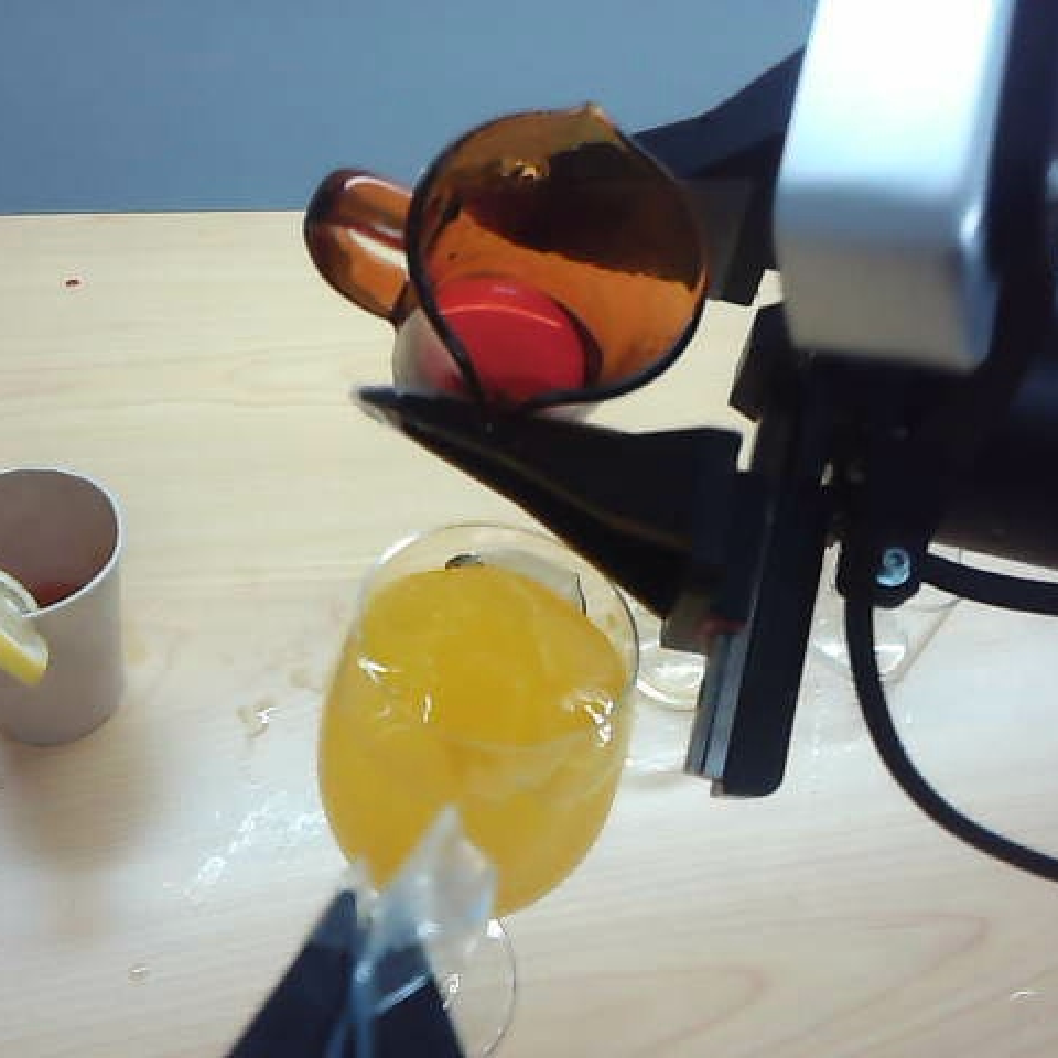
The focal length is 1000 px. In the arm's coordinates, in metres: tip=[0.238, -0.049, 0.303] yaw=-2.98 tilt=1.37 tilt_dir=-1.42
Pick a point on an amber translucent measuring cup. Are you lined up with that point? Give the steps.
Amber translucent measuring cup: pixel (554, 252)
Going straight down, the gripper lands: below the image
Offset right in the image ≈ 0.025 m
Offset up in the image ≈ 0.150 m
Image right, in the arm's axes = (cos(yaw), sin(yaw)) = (cos(-2.98), sin(-2.98)) = (-0.987, -0.161)
Image up, in the arm's axes = (-sin(yaw), cos(yaw)) = (0.161, -0.987)
Move = offset right × image right + offset up × image up = 0.025 × (-0.987, -0.161) + 0.150 × (0.161, -0.987) = (-0.001, -0.152) m
Goal = tip + move = (0.238, -0.049) + (-0.001, -0.152) = (0.237, -0.201) m
Distance to move = √((-0.001)² + (-0.152)²) = 0.152 m
Lined up (within 0.02 m)? 0.152 ≥ 0.02, so no
